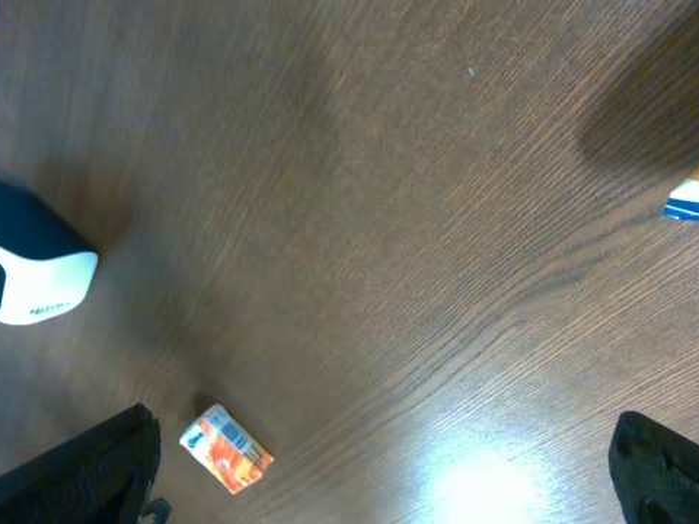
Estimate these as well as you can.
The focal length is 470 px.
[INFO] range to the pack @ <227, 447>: 43.2 centimetres
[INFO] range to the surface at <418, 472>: 36.3 centimetres
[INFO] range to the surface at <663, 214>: 21.6 centimetres
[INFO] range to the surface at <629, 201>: 22.0 centimetres
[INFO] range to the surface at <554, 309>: 26.0 centimetres
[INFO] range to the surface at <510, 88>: 22.4 centimetres
